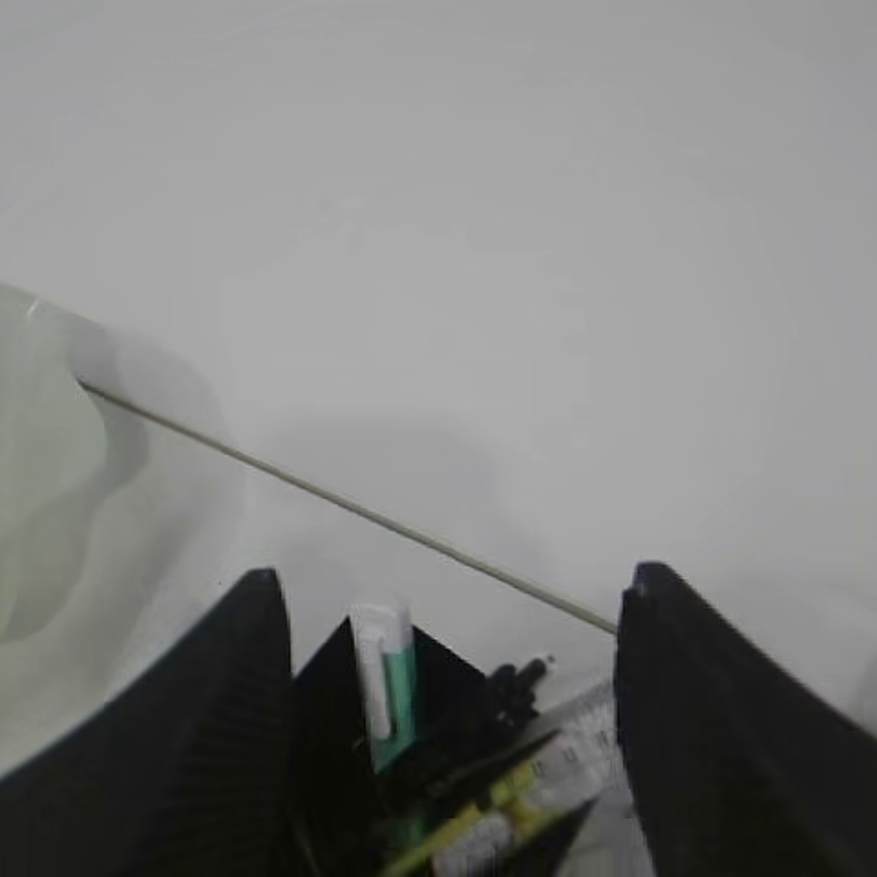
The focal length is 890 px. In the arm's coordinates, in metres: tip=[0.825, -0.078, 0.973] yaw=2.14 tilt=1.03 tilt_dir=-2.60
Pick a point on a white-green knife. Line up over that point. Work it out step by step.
White-green knife: pixel (384, 675)
Where the gripper would land: (423, 789)
Error right in the picture ≈ -0.010 m
Error up in the picture ≈ 0.024 m
Picture right, in the arm's axes = (cos(yaw), sin(yaw)) = (cos(2.14), sin(2.14)) = (-0.539, 0.842)
Picture up, in the arm's axes = (-sin(yaw), cos(yaw)) = (-0.842, -0.539)
Move = error right × picture right + error up × picture up = -0.010 × (-0.539, 0.842) + 0.024 × (-0.842, -0.539) = (-0.015, -0.021) m
Goal = tip + move = (0.825, -0.078) + (-0.015, -0.021) = (0.810, -0.099) m
Length of the move = √((-0.015)² + (-0.021)²) = 0.026 m
Lined up already (within 0.02 m)? 0.026 ≥ 0.02, so no
